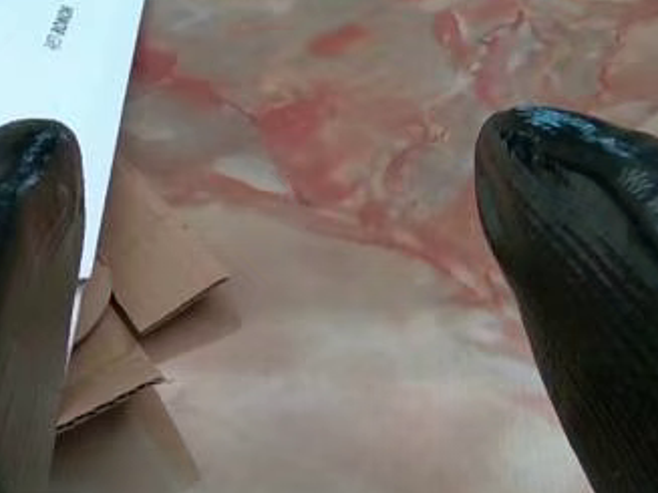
Find the distance between the spot at pixel (286,409) and the camera. Report lengths in millimetres. A rough figure will do.
Answer: It's 170 mm away.
Find the distance between the spot at pixel (397,170) and the camera. Report lengths in millimetres. A rough figure will do.
Answer: It's 230 mm away.
Find the distance between the spot at pixel (423,439) and the camera. Report lengths in millimetres. A rough figure will do.
Answer: It's 161 mm away.
Find the distance between the spot at pixel (598,170) and the camera. Report lengths in millimetres. A rough figure will do.
Answer: It's 78 mm away.
Find the distance between the spot at pixel (477,324) and the camera. Report lengths in millimetres. A rough figure will do.
Answer: It's 182 mm away.
Find the distance between the spot at pixel (423,308) and the camera. Report lengths in millimetres. A rough figure will do.
Answer: It's 188 mm away.
